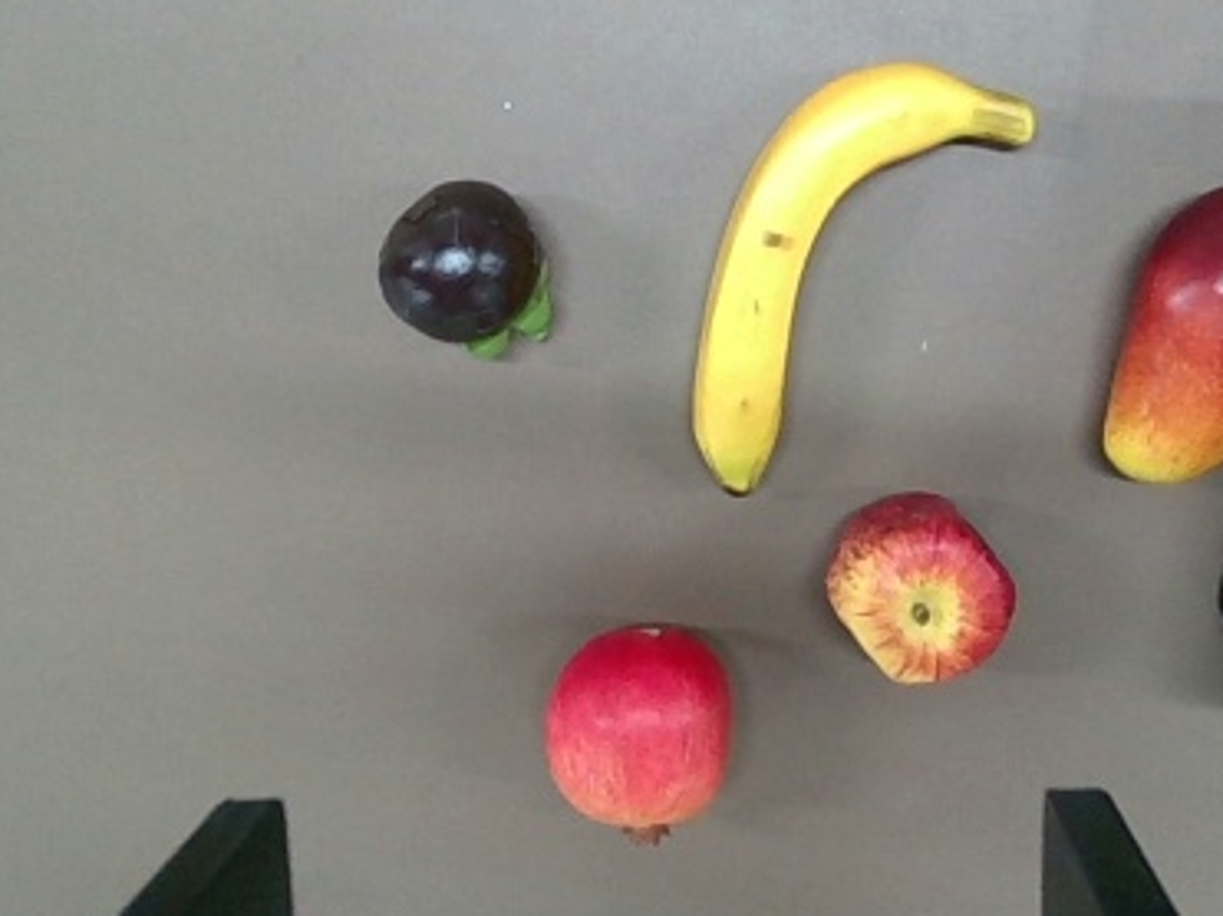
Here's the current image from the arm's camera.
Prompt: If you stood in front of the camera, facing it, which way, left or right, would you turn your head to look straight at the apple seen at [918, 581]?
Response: Left

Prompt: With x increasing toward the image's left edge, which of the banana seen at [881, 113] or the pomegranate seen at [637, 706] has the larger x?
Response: The pomegranate

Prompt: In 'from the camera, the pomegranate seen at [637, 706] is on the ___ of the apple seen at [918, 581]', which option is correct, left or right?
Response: Left

